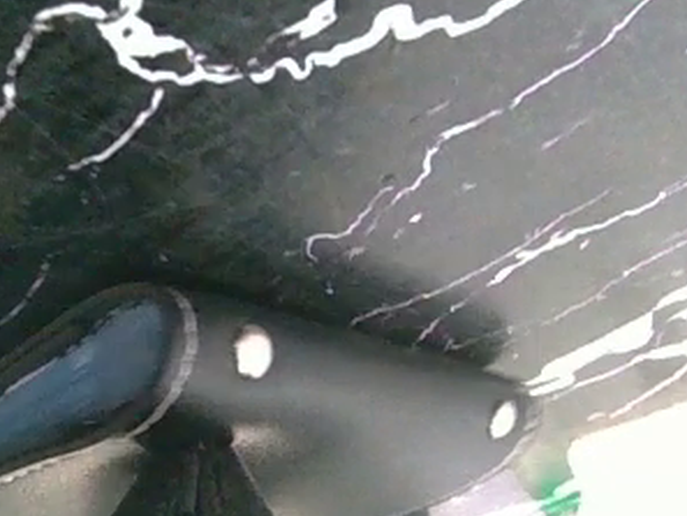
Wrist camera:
Along the viewing direction, how far away is the surface at 533,54? I need it in cm.
Answer: Approx. 10.6 cm.
Work out how far the surface at 533,54 is from the surface at 630,329. I need it in cm.
Answer: Approx. 11.3 cm.
What is the depth value of the surface at 292,489? I need it in cm.
Answer: Approx. 16.8 cm.
Is the surface at 135,21 more than 20 cm from where the picture was taken?
Answer: Nope.
Tell me the distance from the camera to the surface at 151,387. I need it in cm.
Answer: Approx. 12.2 cm.
Compare the depth of the surface at 678,447 and the surface at 329,385; which is closer to the camera?
Answer: The surface at 329,385.
